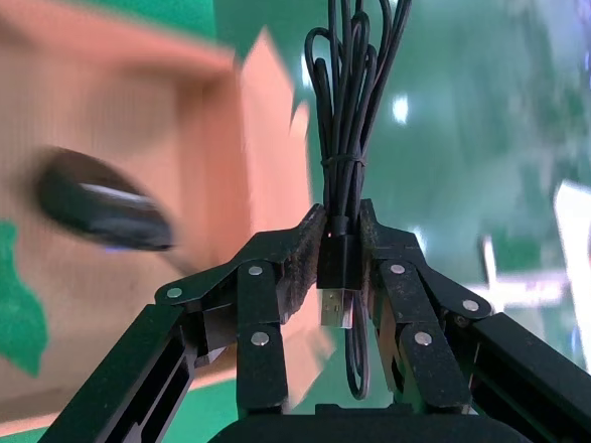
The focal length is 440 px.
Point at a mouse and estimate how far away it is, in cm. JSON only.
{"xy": [89, 196], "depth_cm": 25.9}
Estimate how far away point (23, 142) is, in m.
0.278
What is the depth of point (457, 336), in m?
0.098
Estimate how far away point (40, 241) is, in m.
0.272
